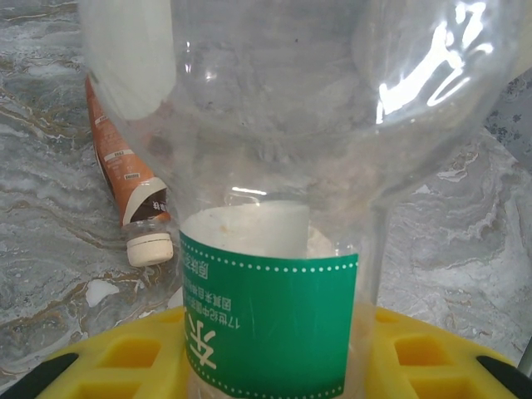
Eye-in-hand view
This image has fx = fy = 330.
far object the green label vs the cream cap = The cream cap
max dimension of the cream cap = 3.2 centimeters
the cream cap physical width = 2.2 centimeters
